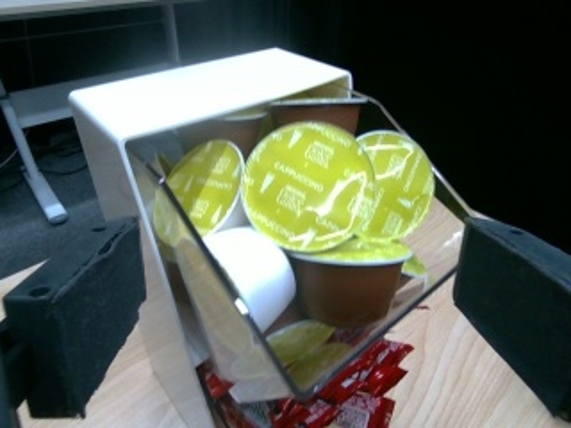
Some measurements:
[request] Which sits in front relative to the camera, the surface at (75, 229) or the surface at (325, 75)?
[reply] the surface at (325, 75)
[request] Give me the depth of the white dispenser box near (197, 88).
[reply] 0.192 meters
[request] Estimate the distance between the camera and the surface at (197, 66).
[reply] 0.218 meters
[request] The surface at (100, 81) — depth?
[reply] 1.633 meters
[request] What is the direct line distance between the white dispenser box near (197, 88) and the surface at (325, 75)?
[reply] 0.072 meters
